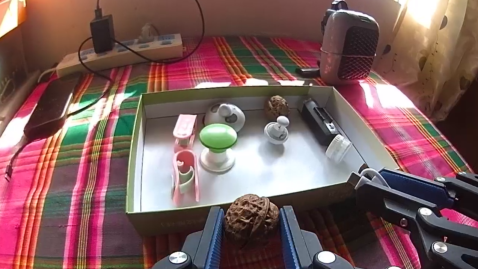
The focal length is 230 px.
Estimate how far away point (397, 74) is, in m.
0.65
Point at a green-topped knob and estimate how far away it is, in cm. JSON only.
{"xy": [217, 137], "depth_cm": 19.5}
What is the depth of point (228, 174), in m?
0.21
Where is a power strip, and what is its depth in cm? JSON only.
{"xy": [163, 47], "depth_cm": 35.5}
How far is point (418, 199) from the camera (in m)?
0.10
